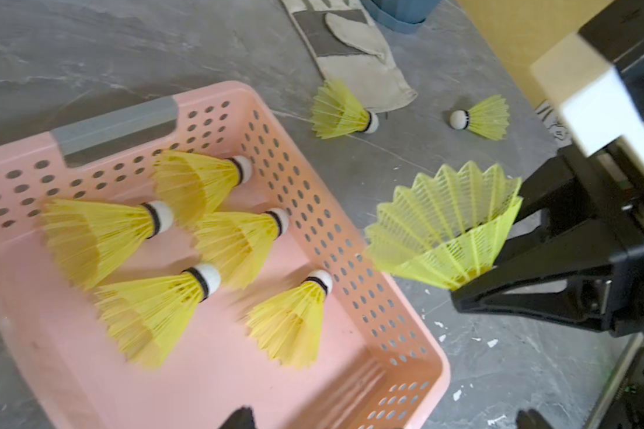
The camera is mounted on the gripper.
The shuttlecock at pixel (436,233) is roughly 2 in across.
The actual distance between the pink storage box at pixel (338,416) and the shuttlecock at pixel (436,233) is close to 9 in.
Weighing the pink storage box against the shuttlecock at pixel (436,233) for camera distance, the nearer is the shuttlecock.
